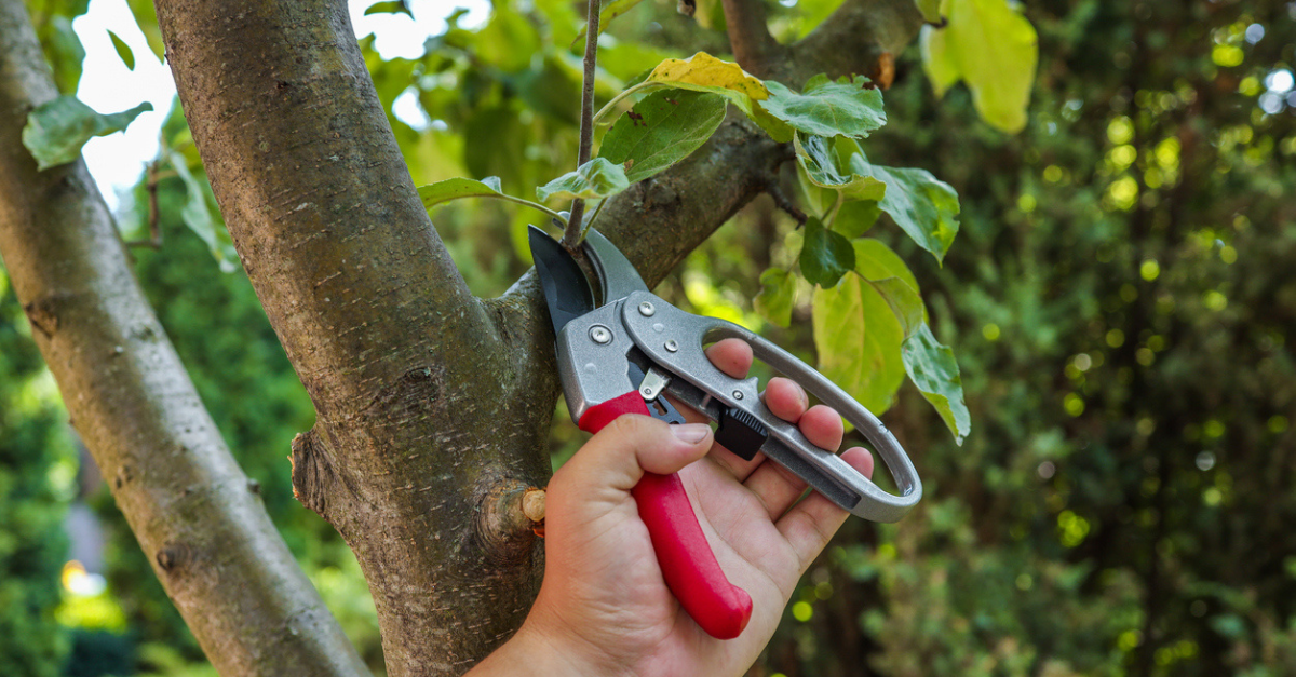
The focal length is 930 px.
**Estimate how far the red handle of shears at 680,539 lies from the pruning shears at 676,366 in the physical scene.
(A) 90 millimeters (B) 173 millimeters**
A

**how about the red handle of shears at 680,539, is it farther than 900 millimeters from the camera
(A) No (B) Yes**
A

**In this picture, how far from the camera is the pruning shears at 676,366?
(A) 445 millimeters (B) 687 millimeters**
A

